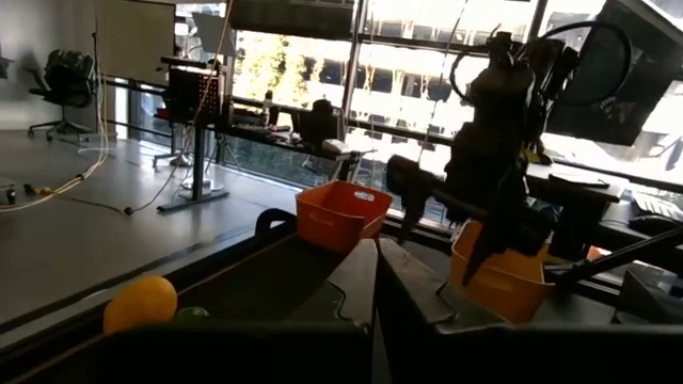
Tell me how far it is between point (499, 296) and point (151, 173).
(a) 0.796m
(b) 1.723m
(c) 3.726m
c

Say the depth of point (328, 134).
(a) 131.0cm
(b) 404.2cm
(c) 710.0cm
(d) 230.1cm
d

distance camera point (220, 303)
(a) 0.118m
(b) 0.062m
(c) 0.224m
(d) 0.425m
d

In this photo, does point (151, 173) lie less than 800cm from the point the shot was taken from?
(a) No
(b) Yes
b

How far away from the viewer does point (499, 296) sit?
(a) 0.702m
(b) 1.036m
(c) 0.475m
c

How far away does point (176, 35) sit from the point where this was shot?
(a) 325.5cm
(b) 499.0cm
a

